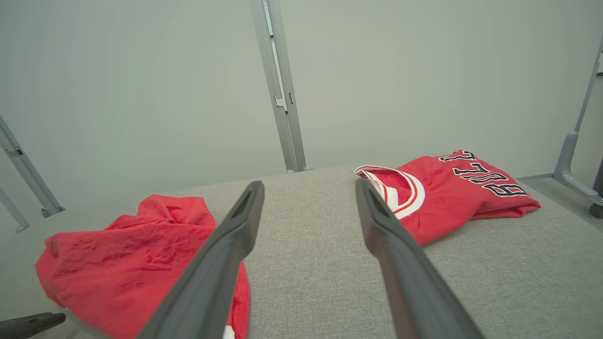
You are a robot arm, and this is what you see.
point-to-point distance the point at (171, 12)–the point at (267, 51) (inches): 11.3
d(the point at (513, 278), the point at (117, 43)) (inches): 39.5
the point at (171, 12) depth (from camera) (inches): 24.9
the point at (513, 278) camera distance (inches): 8.7
estimated depth of the point at (464, 134) (inches): 30.6
distance camera to the point at (281, 236) (inches): 12.6
line length the point at (84, 165) to the point at (281, 236) (inches): 36.9
